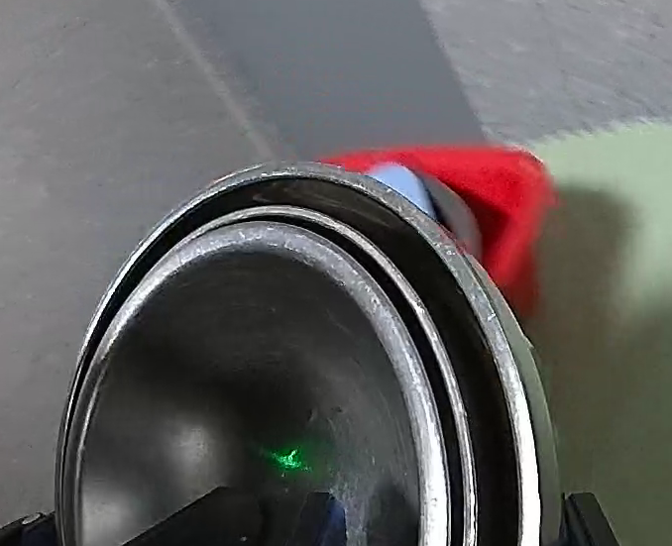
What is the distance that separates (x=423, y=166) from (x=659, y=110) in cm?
73.4

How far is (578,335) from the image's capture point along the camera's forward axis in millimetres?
279

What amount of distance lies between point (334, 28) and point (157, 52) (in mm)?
691

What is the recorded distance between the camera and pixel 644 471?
21.2 centimetres

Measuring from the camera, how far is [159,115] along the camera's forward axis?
187.0 centimetres

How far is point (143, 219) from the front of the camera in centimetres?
188.9

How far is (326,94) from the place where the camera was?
1.70 metres

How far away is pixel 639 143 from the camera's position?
35.9 cm

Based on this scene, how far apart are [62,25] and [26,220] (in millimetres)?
583

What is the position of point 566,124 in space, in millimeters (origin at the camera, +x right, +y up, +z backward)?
(415, 287, -1057)

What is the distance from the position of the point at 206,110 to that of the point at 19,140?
63.9 centimetres

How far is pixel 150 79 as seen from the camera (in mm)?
1825

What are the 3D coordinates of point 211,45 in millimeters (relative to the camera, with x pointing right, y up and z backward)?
(-425, 745, -1880)

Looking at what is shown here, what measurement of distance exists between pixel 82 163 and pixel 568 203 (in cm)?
168.2

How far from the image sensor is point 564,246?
32.8 cm

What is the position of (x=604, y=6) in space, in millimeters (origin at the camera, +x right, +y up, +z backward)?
(385, 423, -807)

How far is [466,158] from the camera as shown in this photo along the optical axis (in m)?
0.32
